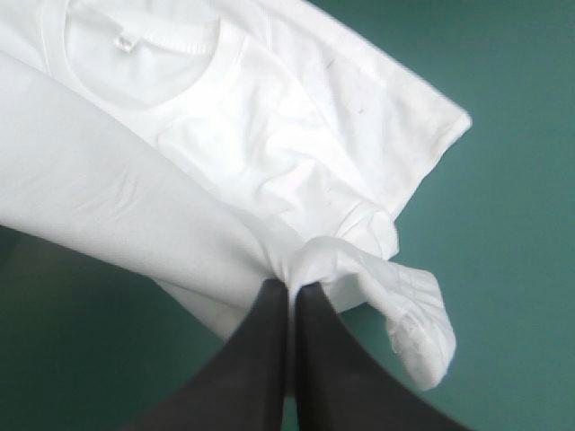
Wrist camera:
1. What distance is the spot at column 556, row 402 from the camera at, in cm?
30.1 cm
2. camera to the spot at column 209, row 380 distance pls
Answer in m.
0.073 m
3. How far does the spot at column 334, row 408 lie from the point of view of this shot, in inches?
2.5 in
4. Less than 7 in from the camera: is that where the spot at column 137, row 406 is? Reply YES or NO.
NO
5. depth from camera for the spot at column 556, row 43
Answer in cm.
36.3 cm
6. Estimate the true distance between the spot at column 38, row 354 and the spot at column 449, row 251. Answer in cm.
31.5 cm
